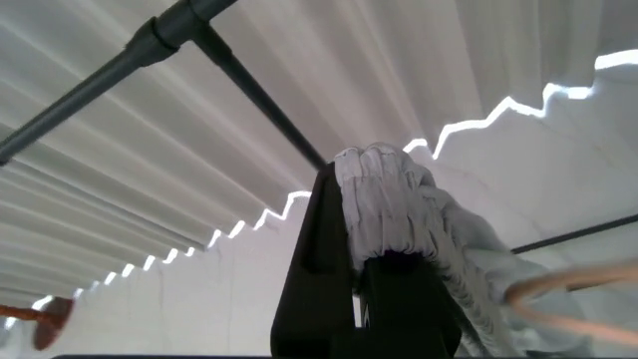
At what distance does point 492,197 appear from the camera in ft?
3.925

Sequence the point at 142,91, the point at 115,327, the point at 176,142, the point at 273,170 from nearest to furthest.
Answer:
the point at 142,91, the point at 176,142, the point at 273,170, the point at 115,327

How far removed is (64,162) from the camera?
126.3cm

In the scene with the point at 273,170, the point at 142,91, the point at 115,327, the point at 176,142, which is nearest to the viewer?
the point at 142,91

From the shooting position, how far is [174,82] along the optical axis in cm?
105.7

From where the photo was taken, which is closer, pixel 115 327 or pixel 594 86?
pixel 594 86

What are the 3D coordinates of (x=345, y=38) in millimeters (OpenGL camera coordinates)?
(78, 450, -1009)

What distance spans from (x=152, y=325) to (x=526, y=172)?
1.980m

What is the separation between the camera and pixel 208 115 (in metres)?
1.184

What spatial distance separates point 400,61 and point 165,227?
55.40 inches

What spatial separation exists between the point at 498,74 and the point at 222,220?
1423mm

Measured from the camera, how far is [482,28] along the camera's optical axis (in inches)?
40.35

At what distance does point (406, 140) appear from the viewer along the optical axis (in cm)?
141.2

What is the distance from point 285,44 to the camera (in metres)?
1.004

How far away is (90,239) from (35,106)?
0.903 m

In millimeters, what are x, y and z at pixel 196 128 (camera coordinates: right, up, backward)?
(-476, 204, -1229)

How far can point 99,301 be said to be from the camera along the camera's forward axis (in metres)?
2.122

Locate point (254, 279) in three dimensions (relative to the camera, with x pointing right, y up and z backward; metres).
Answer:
(-0.322, -0.480, -1.565)

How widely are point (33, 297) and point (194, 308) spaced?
1.382 meters

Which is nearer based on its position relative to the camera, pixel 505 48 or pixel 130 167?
pixel 505 48

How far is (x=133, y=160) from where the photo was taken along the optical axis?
129.1 centimetres

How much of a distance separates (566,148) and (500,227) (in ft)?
1.245
